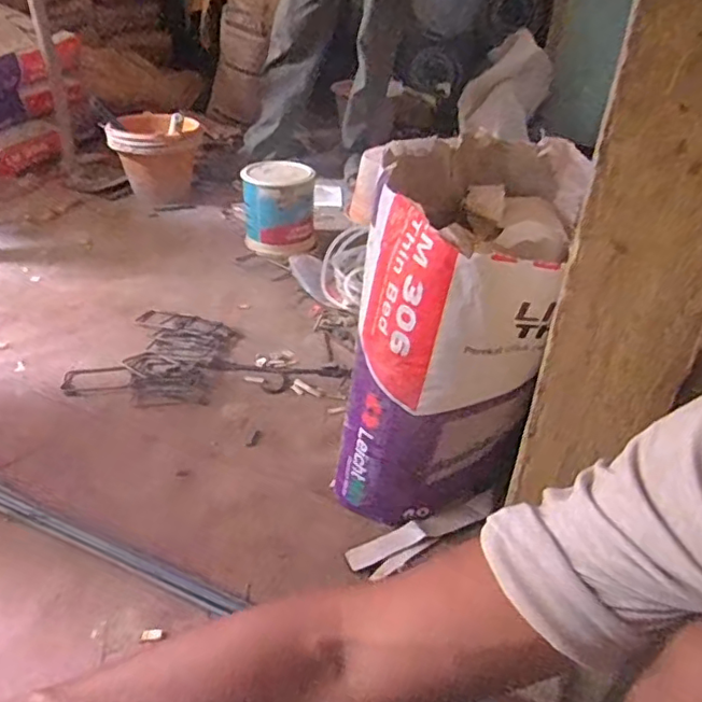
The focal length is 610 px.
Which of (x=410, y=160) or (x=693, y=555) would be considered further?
(x=410, y=160)

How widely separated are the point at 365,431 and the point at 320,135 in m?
1.974

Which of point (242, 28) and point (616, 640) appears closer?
point (616, 640)

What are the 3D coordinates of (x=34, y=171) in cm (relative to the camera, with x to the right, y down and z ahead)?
(-104.9, -59.4, 201.5)

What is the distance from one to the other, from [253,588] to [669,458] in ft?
1.988

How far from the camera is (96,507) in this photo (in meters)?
0.839

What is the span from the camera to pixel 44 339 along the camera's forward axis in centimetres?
120.9

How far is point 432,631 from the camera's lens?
303mm

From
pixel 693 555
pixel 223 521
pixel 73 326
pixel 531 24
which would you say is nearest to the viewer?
pixel 693 555

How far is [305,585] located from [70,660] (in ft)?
0.890

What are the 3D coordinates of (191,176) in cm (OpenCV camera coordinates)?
(-51.8, -56.6, 197.0)

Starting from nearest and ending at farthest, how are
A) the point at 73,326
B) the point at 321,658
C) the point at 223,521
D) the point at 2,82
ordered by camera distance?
the point at 321,658, the point at 223,521, the point at 73,326, the point at 2,82

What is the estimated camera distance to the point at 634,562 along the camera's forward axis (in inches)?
9.72

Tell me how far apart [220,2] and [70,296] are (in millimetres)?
1543

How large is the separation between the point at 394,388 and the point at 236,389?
47.6cm

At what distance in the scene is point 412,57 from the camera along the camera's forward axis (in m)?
2.441

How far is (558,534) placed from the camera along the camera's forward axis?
0.922 ft

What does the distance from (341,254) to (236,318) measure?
344 mm

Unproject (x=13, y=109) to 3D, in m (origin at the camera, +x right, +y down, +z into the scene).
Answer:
(-1.056, -0.755, 1.899)

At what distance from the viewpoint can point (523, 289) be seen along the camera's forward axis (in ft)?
1.899

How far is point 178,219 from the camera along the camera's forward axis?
1.840 meters

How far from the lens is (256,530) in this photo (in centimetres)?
82.1
